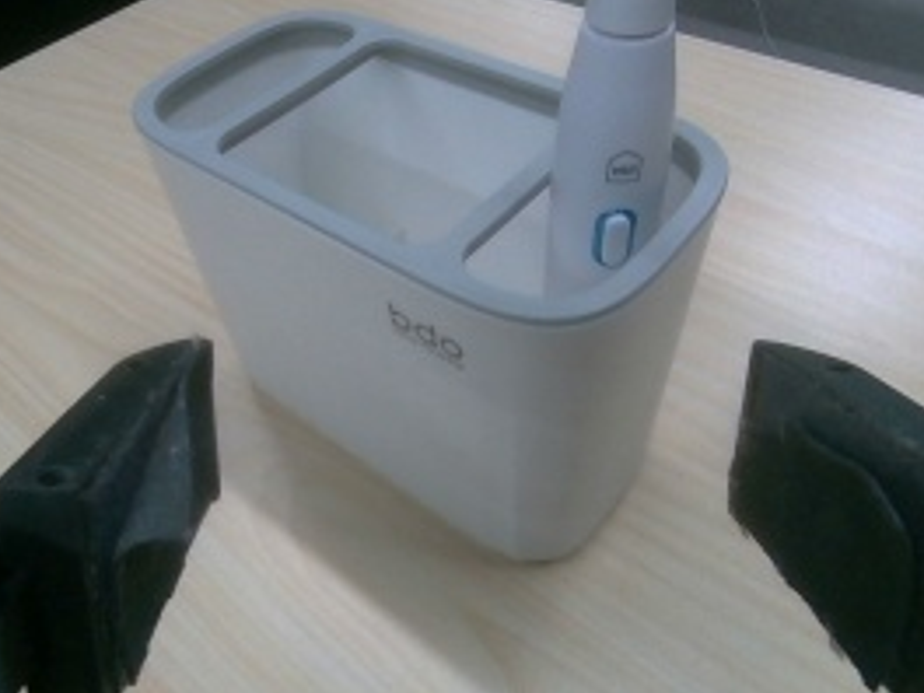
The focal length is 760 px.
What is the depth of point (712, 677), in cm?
20.4
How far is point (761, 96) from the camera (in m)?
0.38
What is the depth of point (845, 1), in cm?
179.0
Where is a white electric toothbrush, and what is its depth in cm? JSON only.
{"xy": [614, 131], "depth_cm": 14.5}
